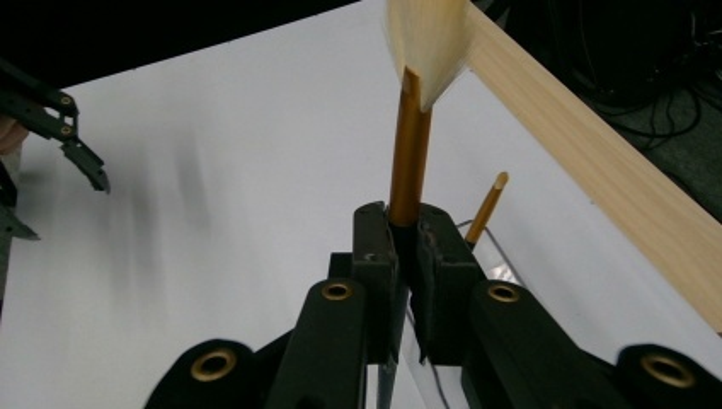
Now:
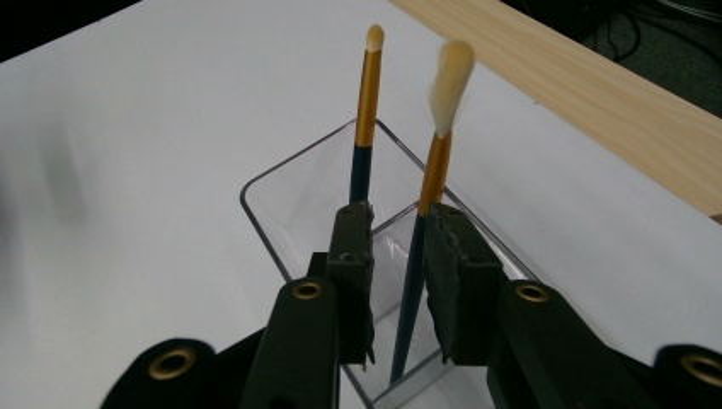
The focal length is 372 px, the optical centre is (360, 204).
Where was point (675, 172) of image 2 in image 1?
[700, 288]
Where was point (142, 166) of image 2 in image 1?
[257, 184]
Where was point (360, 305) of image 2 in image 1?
on the gripper
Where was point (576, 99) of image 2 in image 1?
[626, 203]
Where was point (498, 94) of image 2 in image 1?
[560, 188]
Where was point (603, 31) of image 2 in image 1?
[663, 104]
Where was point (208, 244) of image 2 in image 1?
[308, 264]
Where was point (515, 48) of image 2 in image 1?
[580, 144]
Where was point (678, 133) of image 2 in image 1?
[710, 254]
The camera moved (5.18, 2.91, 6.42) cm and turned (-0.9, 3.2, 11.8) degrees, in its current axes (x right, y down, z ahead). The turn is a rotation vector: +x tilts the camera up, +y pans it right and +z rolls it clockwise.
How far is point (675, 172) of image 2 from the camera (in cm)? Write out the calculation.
In image 1: (700, 288)
Lens distortion: small
With the camera's turn undone = (700, 288) rotated by (0.9, -3.2, -11.8) degrees = (672, 212)
Parallax in y = 212 − 172 = 40 px
Pixels from centre = 212 − 204 = 8 px
Depth = (focal length × move down − pixels from centre × move ahead) / parallax = (372 × 2.91 − 8 × 6.42) / 40 = (1082.52 − 51.36) / 40 = 1031.16 / 40 = 25.8 cm
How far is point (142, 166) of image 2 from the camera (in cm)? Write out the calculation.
In image 1: (257, 184)
Lens distortion: small
With the camera's turn undone = (257, 184) rotated by (0.9, -3.2, -11.8) degrees = (232, 202)
Parallax in x = 232 − 142 = 90 px
Pixels from centre = 232 − 360 = -128 px
Depth = (focal length × move right − pixels from centre × move ahead) / parallax = (372 × 5.18 − (-128) × 6.42) / 90 = (1926.96 − (-821.76)) / 90 = 2748.72 / 90 = 30.5 cm
